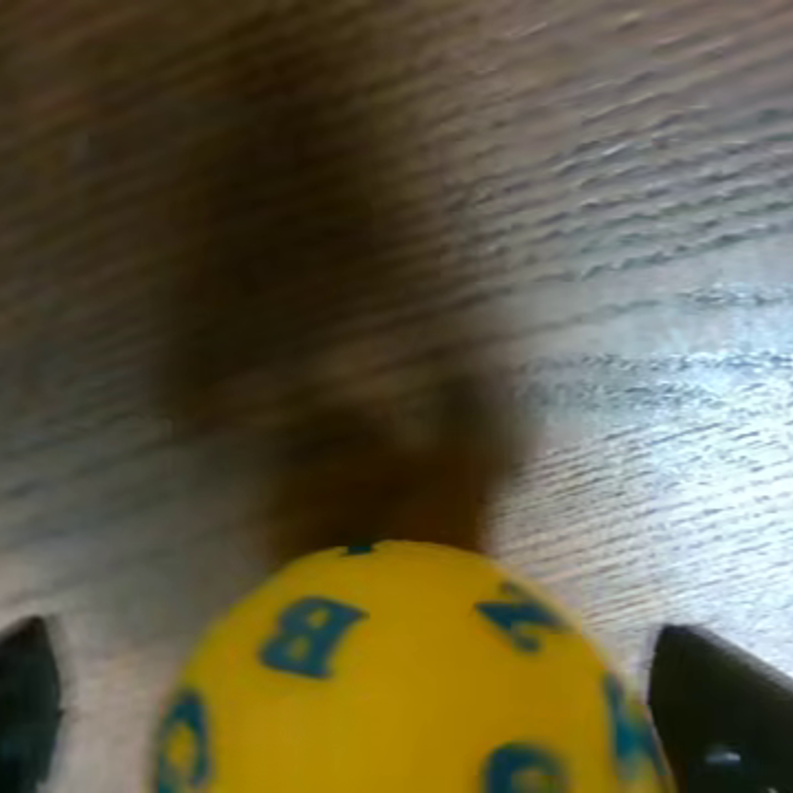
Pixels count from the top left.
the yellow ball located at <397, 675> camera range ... 3 inches.
